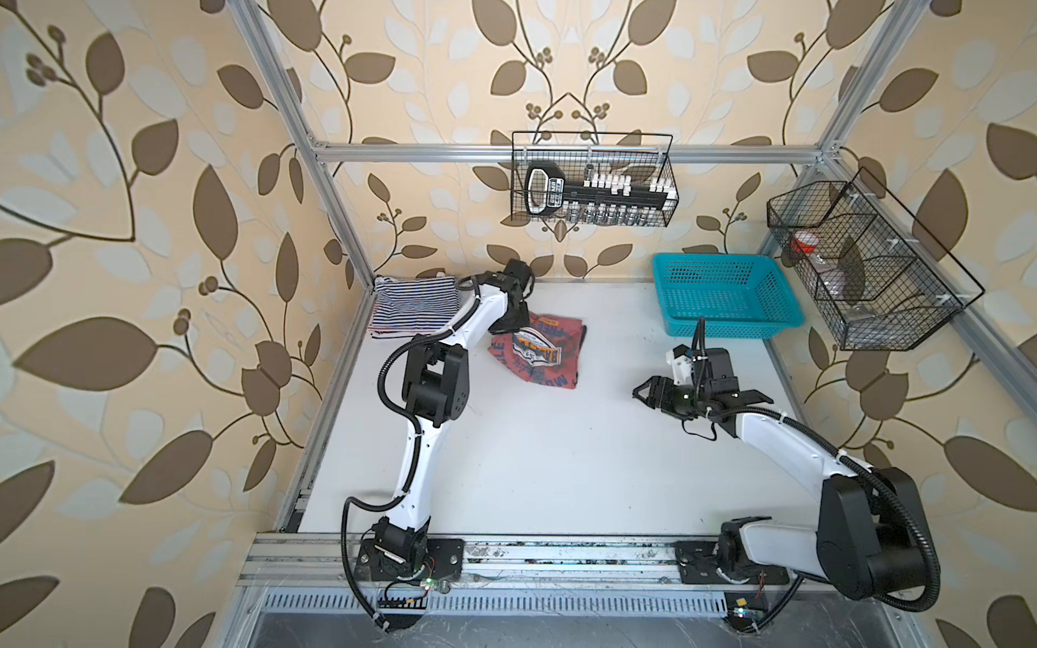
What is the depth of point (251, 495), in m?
0.769
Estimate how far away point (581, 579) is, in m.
0.745
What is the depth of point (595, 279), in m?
1.261
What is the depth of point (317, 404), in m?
1.012
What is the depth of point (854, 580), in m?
0.424
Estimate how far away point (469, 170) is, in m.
0.981
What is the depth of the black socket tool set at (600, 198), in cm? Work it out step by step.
True span: about 11.7 cm
Edge pixels: (598, 225), (602, 172)
Span in the image = sqrt((602 - 598)^2 + (225 - 172)^2) = 53 px
Focal length: about 400 px
Depth = focal length * true span / span in the image = 400 * 11.7 / 53 = 88.3 cm
